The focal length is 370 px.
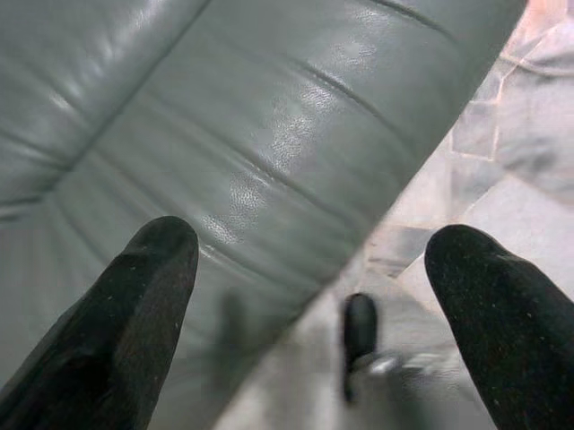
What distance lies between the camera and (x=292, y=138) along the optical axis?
0.243 metres

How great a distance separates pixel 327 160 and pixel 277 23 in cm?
11.4

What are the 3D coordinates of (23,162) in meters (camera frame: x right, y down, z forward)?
(-0.231, -0.045, 0.315)

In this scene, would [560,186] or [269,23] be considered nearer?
[269,23]

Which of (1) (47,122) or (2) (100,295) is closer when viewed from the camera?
(2) (100,295)

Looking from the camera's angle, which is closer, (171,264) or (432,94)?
(171,264)

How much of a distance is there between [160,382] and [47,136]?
319 mm

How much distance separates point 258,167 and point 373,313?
490 mm

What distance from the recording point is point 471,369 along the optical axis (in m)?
0.082

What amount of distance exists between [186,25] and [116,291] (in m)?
0.313

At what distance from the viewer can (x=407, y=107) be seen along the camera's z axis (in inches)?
10.47

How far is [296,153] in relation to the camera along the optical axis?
24.1 centimetres

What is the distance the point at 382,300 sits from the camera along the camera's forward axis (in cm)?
66.4

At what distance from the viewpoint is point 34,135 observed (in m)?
0.321

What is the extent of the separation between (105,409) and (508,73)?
2.702ft

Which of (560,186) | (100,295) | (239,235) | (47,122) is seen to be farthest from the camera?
(560,186)

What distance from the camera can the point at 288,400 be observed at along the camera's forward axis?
674mm

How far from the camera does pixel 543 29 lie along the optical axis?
687 mm

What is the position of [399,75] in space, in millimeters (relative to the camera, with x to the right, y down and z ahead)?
(78, -99, 260)

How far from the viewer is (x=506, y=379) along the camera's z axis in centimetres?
7.1

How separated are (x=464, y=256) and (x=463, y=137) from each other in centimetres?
67.6

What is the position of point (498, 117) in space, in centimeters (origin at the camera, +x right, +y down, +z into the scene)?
(38.9, -18.0, 67.8)

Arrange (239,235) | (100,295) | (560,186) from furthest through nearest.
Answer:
(560,186)
(239,235)
(100,295)
